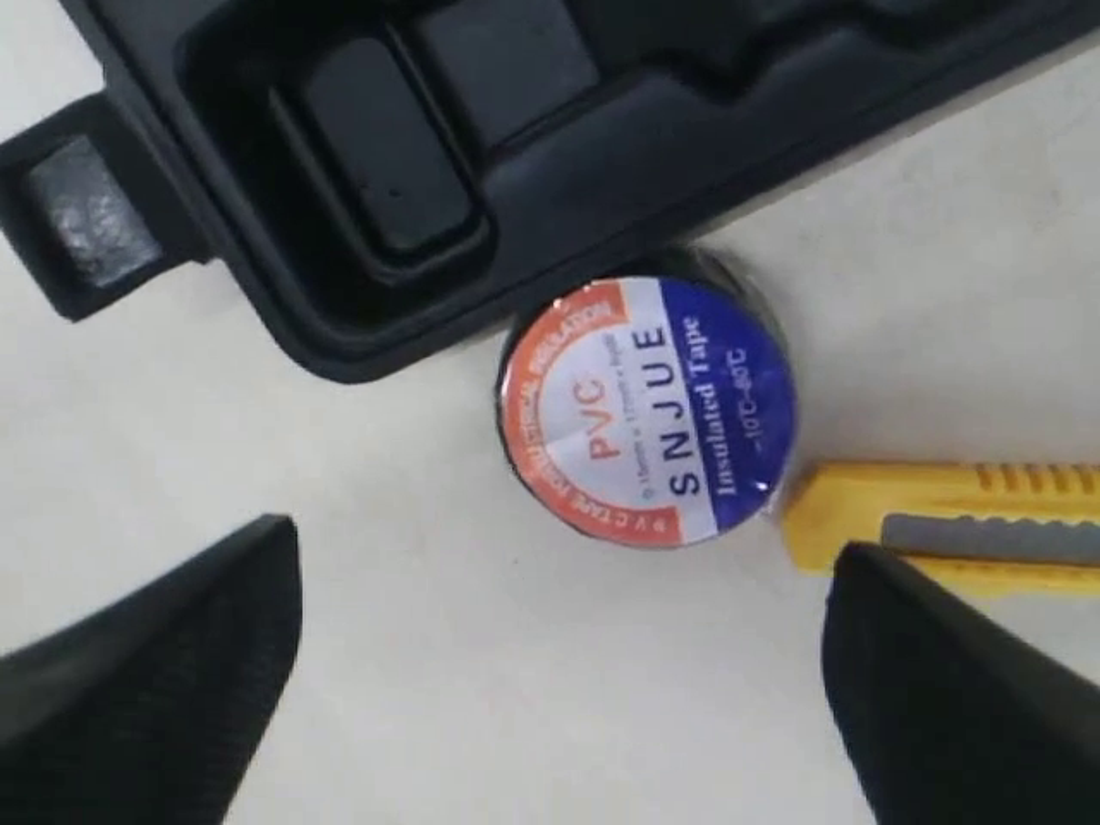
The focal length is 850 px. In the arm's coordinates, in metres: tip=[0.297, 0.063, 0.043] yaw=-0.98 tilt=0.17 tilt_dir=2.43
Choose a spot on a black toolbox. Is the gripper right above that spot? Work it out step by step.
Black toolbox: pixel (406, 171)
Spot straight below the gripper: (587, 491)
Error right in the picture ≈ -0.036 m
Error up in the picture ≈ 0.052 m
Picture right, in the arm's axes = (cos(yaw), sin(yaw)) = (cos(-0.98), sin(-0.98)) = (0.557, -0.830)
Picture up, in the arm's axes = (-sin(yaw), cos(yaw)) = (0.830, 0.557)
Move = error right · picture right + error up · picture up = -0.036 · (0.557, -0.830) + 0.052 · (0.830, 0.557) = (0.023, 0.059) m
Target = tip + move = (0.297, 0.063) + (0.023, 0.059) = (0.320, 0.122) m
Length of the move = √(0.023² + 0.059²) = 0.063 m
Lined up (within 0.02 m)? 0.063 ≥ 0.02, so no
